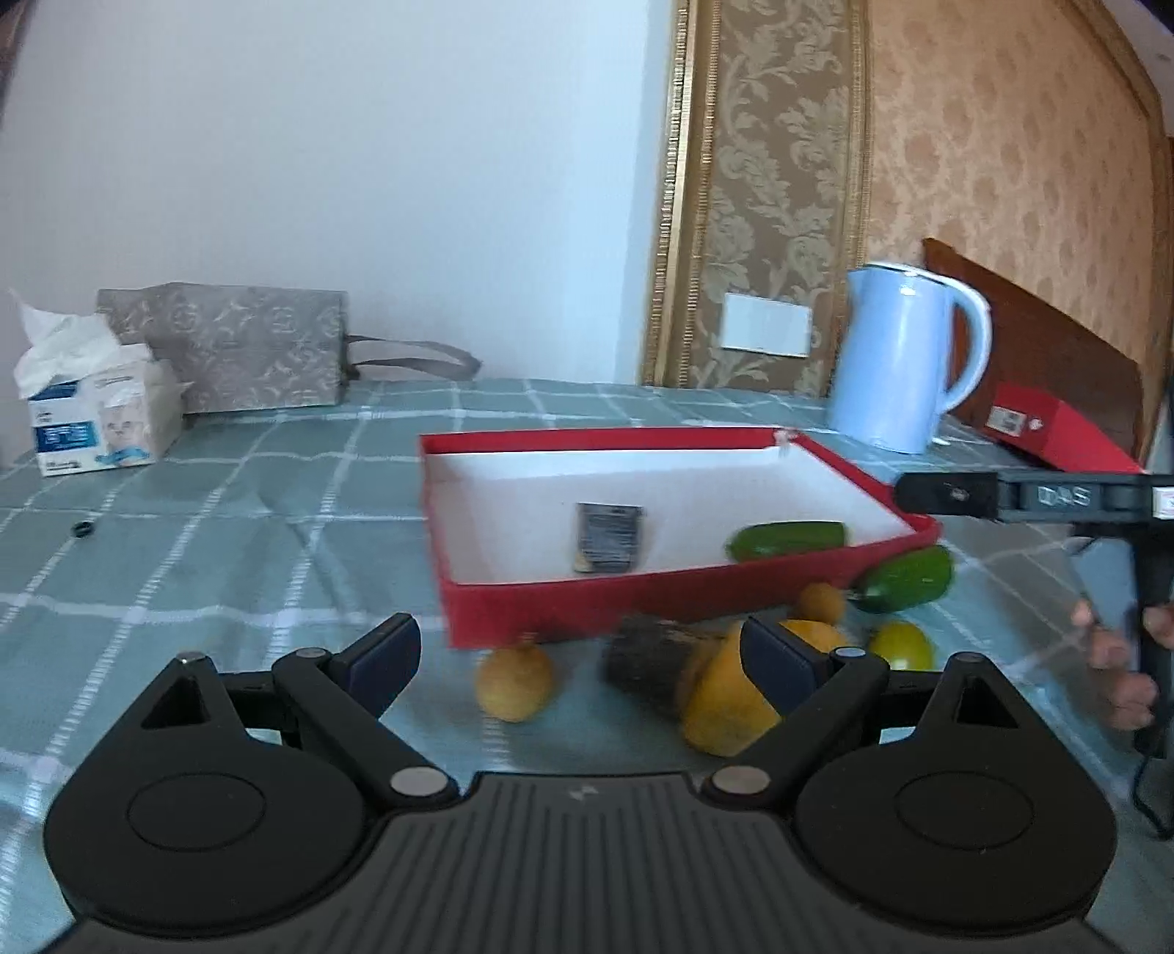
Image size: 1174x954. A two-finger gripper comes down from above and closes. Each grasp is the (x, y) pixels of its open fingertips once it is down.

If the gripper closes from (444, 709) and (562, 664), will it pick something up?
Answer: Yes

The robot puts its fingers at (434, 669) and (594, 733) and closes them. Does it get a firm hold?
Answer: Yes

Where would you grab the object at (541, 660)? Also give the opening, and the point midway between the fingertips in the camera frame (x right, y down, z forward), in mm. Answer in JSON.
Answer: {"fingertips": [[453, 707], [571, 683]], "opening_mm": 47, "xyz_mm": [-25, 77, 196]}

